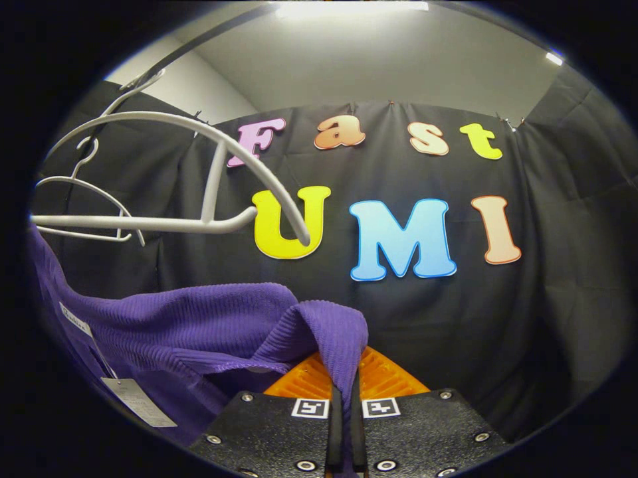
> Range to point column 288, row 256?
Roughly 28 in from the viewpoint.
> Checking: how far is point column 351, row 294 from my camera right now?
That's 25 in.
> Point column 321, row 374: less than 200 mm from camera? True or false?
true
